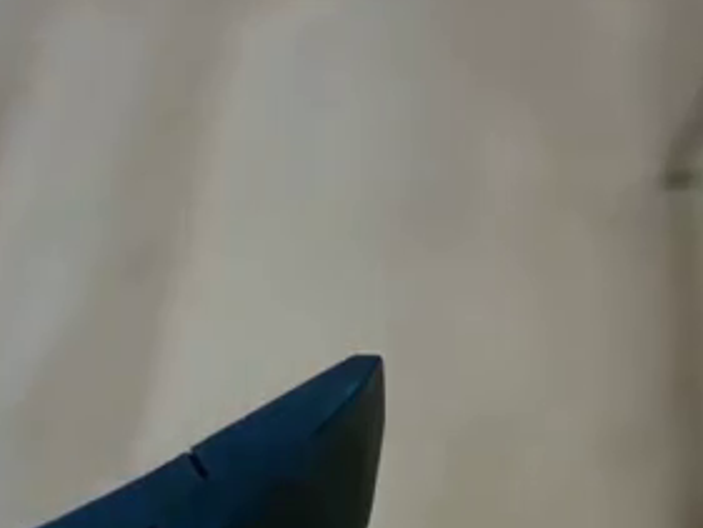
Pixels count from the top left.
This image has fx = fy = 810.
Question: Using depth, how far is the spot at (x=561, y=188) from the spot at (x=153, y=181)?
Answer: approx. 0.207 metres

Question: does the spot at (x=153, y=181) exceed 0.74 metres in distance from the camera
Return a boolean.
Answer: false

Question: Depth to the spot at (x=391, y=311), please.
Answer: approx. 0.394 metres

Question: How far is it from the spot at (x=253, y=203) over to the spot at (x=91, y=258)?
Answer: approx. 0.079 metres

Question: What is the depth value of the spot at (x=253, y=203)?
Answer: approx. 0.421 metres

